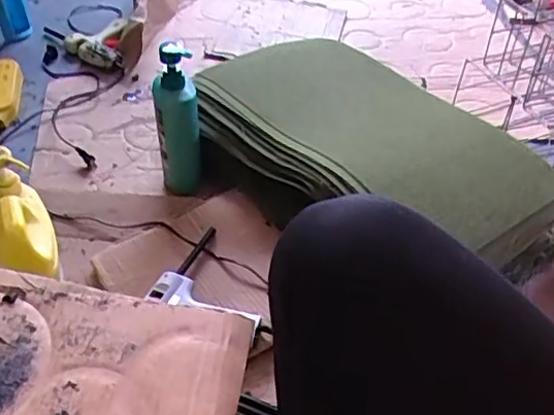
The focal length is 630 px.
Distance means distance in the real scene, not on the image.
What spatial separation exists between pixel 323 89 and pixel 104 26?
631 mm

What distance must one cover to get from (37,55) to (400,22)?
0.821 meters

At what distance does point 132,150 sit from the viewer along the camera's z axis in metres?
1.138

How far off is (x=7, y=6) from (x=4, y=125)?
1.114 feet

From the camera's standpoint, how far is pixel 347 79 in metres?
1.065

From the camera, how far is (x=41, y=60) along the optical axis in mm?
1322

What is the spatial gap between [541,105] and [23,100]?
982 mm

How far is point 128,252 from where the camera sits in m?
0.944

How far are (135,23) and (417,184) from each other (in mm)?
711

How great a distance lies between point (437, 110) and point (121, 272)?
54.7 cm

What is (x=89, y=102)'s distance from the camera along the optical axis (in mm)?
1231

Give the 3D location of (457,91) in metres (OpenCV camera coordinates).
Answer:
(0.370, -0.239, 1.282)

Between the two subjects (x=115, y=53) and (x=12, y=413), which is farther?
(x=115, y=53)

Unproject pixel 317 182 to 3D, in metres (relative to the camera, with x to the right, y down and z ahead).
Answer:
(0.057, -0.035, 0.899)

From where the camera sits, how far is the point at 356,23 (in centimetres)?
151.4

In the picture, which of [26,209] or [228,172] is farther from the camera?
[228,172]

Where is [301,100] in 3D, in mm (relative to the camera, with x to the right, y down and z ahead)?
(40, -171, 1004)

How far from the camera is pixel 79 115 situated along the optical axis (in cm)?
120.1

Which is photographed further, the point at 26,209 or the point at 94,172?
the point at 94,172

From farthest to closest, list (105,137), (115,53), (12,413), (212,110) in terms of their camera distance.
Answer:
(115,53) > (105,137) > (212,110) > (12,413)

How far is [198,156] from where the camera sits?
3.383 ft

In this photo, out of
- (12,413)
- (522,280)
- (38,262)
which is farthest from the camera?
(522,280)

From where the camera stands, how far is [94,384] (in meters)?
0.430
